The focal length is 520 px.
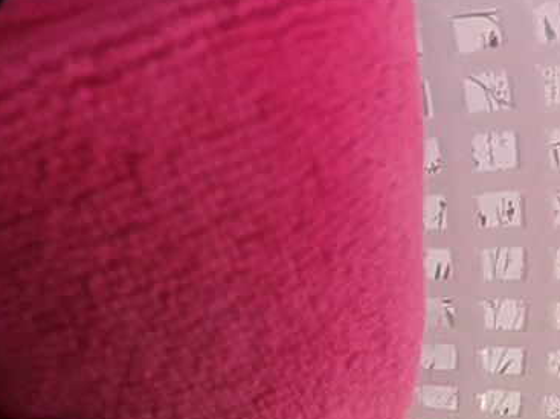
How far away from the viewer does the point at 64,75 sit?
0.119 feet

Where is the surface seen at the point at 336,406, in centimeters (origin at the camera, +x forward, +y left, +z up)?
(5.5, -0.7, -2.2)

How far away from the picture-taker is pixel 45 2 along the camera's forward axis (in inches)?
1.60

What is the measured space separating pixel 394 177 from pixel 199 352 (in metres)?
0.027

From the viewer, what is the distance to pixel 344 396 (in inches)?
2.20

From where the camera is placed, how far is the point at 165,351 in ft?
0.153

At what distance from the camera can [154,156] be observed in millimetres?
40

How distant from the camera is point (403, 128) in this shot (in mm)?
55

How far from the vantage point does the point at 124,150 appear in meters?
0.040

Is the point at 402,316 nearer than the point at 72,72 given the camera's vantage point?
No

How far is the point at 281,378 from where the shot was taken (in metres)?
0.052

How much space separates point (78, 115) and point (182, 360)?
2.5cm

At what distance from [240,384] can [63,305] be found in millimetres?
19

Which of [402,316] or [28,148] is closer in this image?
[28,148]

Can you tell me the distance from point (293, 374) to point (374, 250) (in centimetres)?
1.5

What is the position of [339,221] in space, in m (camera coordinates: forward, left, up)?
(0.051, -0.006, -0.001)

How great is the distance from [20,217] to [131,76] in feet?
0.048

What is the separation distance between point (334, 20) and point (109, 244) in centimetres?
2.8

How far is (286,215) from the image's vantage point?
1.88 inches

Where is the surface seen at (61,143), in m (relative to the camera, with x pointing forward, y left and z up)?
(0.038, 0.017, 0.005)
